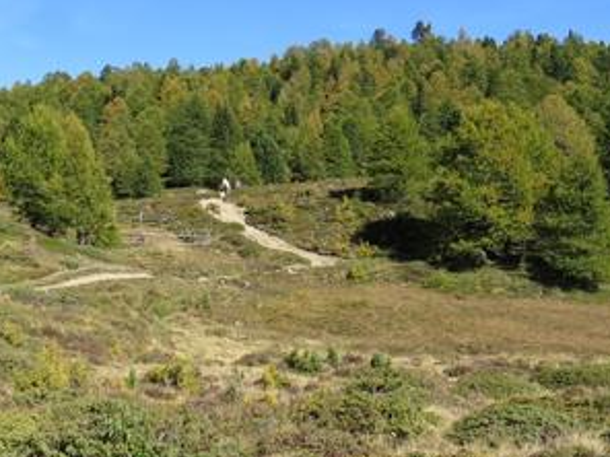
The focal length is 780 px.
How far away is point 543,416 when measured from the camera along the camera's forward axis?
17604 mm

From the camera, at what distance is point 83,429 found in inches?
547

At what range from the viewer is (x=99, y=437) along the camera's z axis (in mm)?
13658

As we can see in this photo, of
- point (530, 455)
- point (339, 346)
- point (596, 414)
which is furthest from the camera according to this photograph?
point (339, 346)

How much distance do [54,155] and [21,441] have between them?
48608 mm

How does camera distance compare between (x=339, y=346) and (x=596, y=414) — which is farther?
(x=339, y=346)

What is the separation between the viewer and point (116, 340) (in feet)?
89.3

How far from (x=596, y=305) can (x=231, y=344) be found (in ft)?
97.1

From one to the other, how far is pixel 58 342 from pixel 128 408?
1138 centimetres

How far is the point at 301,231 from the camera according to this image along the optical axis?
76560 millimetres

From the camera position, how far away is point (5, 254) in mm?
44335

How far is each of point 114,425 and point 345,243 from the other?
186 ft

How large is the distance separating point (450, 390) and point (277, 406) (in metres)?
5.95

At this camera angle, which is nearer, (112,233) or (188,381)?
(188,381)

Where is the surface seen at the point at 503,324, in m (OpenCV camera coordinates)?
(9.91, 4.72, 41.01)

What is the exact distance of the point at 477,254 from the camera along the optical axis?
59.9m

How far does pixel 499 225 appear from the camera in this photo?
2332 inches

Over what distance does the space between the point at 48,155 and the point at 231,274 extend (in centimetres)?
1729

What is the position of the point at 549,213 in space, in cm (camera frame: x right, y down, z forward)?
(1757, -125, 5854)

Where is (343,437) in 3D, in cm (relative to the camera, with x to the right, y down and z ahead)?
(71, 410, 1608)

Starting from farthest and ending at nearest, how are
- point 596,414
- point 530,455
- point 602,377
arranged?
1. point 602,377
2. point 596,414
3. point 530,455

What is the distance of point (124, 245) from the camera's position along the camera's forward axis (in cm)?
6615

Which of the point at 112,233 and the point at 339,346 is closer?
the point at 339,346
